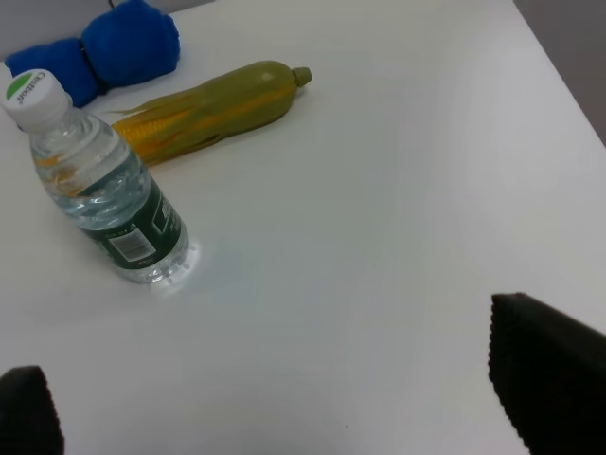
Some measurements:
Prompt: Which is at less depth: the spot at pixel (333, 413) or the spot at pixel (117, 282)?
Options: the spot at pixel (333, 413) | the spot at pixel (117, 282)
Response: the spot at pixel (333, 413)

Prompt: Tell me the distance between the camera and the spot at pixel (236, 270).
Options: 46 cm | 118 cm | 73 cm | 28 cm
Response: 46 cm

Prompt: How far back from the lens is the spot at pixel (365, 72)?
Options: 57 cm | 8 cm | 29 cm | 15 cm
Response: 57 cm

